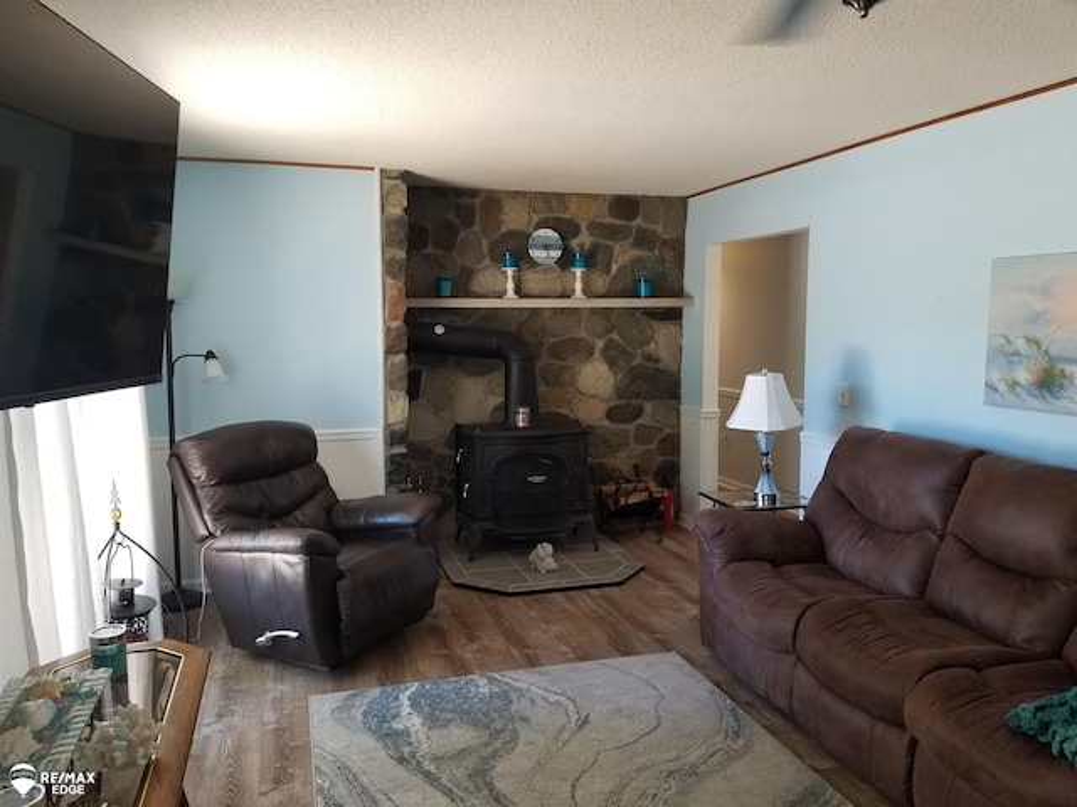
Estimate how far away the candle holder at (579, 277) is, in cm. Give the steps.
Edges: (580, 252), (578, 298)
True size: about 30.2 cm
Size in pixels = sqrt((580 - 578)^2 + (298 - 252)^2) = 46 px
Focal length: about 810 px
Depth = focal length * true size / size in pixels = 810 * 30.2 / 46 = 531.8 cm
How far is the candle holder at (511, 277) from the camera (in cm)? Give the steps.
Edges: (510, 251), (510, 298)
True size: about 30.0 cm
Size in pixels = 298 - 251 = 47 px
Depth = focal length * true size / size in pixels = 810 * 30.0 / 47 = 517.0 cm
